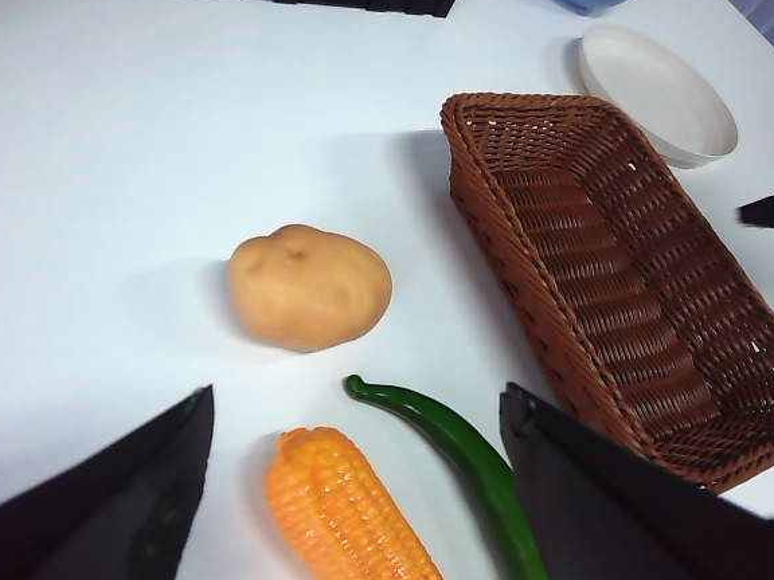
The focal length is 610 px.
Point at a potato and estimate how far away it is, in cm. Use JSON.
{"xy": [311, 289], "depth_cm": 30.0}
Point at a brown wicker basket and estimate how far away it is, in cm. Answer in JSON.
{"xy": [648, 325], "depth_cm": 43.1}
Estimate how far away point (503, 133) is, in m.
0.455
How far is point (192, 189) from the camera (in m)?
0.383
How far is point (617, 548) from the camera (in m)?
0.086
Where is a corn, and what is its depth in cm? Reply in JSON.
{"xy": [335, 510], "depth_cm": 25.4}
